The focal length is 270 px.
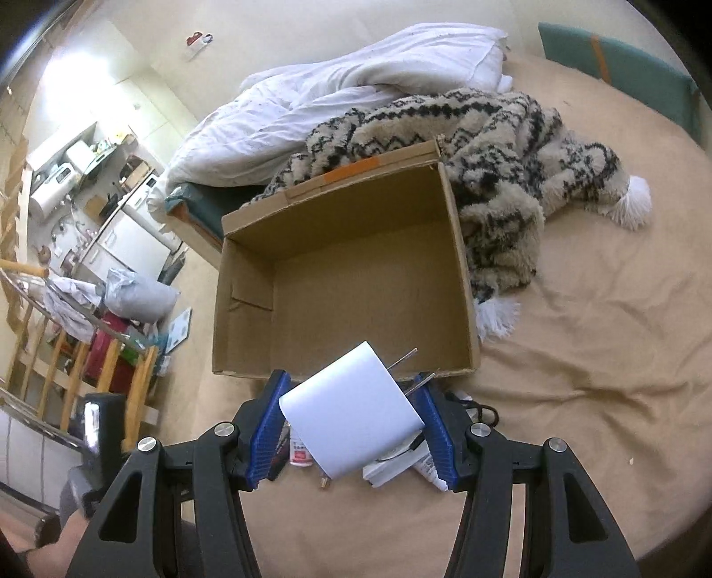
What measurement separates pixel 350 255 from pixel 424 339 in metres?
0.149

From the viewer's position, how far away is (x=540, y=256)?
0.889 ft

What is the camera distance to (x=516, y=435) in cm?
21.0

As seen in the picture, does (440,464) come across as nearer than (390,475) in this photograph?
Yes

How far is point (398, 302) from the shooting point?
0.314m

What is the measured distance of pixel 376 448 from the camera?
3.26 inches

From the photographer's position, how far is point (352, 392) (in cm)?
9.0

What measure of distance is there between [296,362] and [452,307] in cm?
21.0

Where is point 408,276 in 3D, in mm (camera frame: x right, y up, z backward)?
(56, 18, -318)

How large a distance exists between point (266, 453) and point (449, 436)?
0.058 meters

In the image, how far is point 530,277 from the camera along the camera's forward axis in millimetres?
266

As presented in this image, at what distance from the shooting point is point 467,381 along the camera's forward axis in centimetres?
26.1

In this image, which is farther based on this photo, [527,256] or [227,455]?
[527,256]

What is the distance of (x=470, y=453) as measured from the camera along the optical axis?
0.215ft

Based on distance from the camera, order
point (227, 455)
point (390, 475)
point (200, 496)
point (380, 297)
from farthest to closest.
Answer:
point (380, 297) > point (390, 475) > point (227, 455) > point (200, 496)

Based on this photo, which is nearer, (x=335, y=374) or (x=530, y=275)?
(x=335, y=374)

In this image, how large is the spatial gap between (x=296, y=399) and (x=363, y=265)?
0.888ft

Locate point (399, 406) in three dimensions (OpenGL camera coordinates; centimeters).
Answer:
(1.3, -4.0, -8.9)

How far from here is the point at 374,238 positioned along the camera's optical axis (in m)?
0.354

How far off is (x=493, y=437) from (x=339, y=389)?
0.054m

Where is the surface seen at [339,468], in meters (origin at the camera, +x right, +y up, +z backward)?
(-0.007, -0.061, -0.080)

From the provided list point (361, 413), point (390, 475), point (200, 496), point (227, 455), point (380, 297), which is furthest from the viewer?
point (380, 297)

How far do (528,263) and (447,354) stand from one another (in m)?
0.135
